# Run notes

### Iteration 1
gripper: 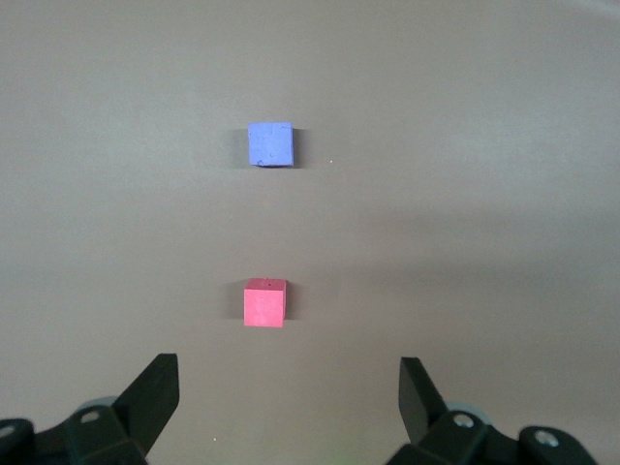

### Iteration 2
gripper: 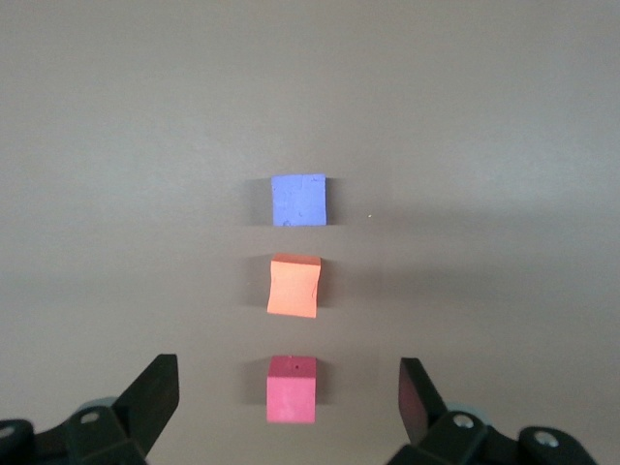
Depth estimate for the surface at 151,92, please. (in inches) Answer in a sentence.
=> It's 18.5 inches away.
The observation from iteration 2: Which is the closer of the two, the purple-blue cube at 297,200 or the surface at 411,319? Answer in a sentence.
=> The purple-blue cube at 297,200 is closer.
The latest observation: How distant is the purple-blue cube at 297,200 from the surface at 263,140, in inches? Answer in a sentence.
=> That's roughly 4.1 inches.
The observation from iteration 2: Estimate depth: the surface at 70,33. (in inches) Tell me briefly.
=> Close to 18.1 inches.
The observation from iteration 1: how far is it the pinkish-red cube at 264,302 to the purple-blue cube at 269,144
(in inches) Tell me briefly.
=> 9.2 inches or so.
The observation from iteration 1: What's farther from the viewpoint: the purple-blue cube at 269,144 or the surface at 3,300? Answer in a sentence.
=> It's the surface at 3,300.
